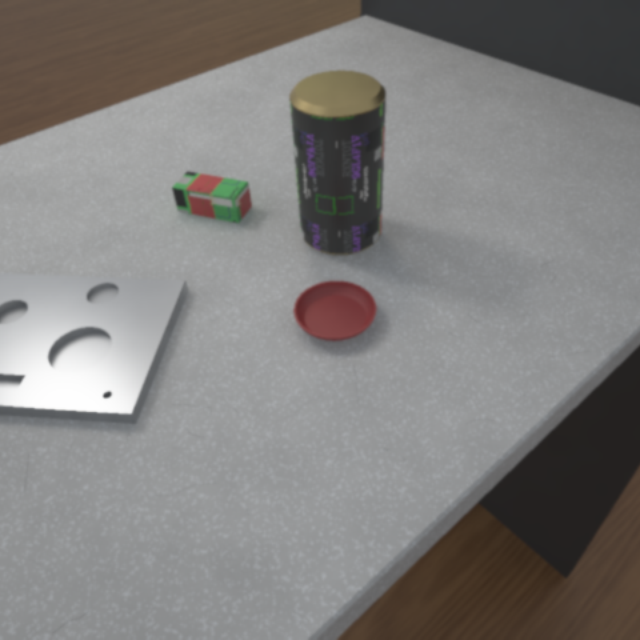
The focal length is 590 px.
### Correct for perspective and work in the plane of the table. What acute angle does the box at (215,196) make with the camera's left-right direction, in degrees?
21

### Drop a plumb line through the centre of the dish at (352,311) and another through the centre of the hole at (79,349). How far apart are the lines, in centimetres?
17.3

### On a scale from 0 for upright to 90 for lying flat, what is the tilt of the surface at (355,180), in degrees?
0

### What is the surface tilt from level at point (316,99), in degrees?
2

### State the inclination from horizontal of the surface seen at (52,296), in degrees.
0

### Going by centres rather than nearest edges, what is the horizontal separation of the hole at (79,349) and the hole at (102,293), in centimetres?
5.5

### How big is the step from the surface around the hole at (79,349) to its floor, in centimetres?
0.7

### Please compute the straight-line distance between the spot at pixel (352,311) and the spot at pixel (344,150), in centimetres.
11.0

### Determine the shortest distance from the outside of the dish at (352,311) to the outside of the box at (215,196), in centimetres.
11.3

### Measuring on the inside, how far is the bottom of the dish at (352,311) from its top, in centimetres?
0.8

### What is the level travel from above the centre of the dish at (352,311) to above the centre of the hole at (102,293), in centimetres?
17.1

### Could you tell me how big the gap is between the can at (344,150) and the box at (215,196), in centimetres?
5.4

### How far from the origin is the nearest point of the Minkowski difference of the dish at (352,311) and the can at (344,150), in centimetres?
3.8

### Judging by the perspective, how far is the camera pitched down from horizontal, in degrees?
45

